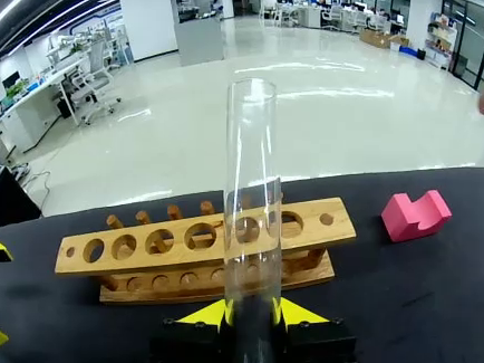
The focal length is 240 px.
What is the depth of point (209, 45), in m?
2.713
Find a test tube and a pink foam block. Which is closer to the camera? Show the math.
Test tube: at (253, 203), depth ≈ 9.9 cm
Pink foam block: at (409, 220), depth ≈ 21.2 cm
Comparison: 9.9 < 21.2
Closer: test tube
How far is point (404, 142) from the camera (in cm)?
173.0
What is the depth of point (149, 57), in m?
3.469
